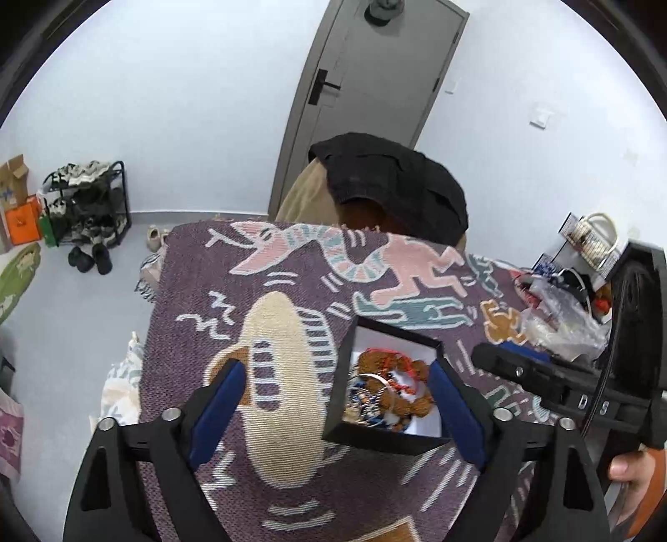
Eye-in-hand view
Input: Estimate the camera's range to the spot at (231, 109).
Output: approximately 109.8 cm
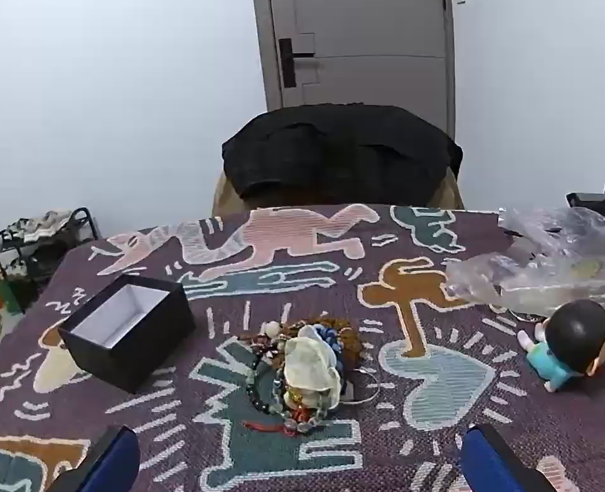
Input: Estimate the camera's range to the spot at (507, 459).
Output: approximately 7.6 cm
